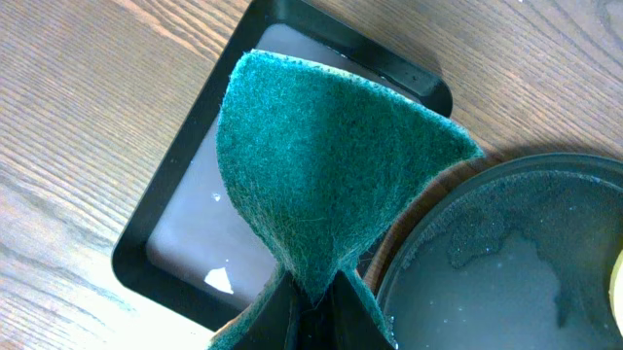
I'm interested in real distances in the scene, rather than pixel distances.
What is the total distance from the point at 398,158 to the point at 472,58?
0.280 meters

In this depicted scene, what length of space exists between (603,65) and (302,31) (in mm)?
298

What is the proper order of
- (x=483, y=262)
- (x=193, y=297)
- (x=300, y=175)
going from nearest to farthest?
1. (x=300, y=175)
2. (x=193, y=297)
3. (x=483, y=262)

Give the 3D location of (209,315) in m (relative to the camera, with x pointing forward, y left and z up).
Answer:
(0.265, 0.088, -0.118)

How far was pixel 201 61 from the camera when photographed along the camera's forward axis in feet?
0.960

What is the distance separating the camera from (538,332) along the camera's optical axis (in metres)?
0.302

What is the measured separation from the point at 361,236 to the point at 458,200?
246 mm

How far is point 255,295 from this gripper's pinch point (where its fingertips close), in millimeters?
218

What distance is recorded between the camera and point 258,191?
8.6 cm

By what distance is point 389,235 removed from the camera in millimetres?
302

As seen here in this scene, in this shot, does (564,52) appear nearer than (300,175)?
No

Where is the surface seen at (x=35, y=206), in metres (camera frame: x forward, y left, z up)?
(0.285, 0.254, -0.028)

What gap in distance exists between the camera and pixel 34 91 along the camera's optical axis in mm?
285

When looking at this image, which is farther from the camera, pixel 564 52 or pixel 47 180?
pixel 564 52

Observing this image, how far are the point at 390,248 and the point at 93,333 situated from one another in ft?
0.937

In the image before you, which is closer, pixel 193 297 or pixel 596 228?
pixel 193 297

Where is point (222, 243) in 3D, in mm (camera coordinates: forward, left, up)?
(291, 84, -63)

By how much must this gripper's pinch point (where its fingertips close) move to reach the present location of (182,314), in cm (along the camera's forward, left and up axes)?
(15.3, 10.3, -7.6)

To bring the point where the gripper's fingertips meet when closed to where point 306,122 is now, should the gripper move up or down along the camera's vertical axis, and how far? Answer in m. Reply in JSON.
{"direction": "up", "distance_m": 0.048}

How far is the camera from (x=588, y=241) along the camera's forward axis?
304mm

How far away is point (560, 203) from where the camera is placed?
303mm

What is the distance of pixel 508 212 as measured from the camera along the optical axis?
0.984 ft

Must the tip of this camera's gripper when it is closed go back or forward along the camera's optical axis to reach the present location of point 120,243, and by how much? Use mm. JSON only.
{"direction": "forward", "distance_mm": 152}

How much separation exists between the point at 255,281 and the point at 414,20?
0.289 meters

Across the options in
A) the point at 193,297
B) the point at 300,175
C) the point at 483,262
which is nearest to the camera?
the point at 300,175

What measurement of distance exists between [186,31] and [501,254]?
36.5cm

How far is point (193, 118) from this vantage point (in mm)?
257
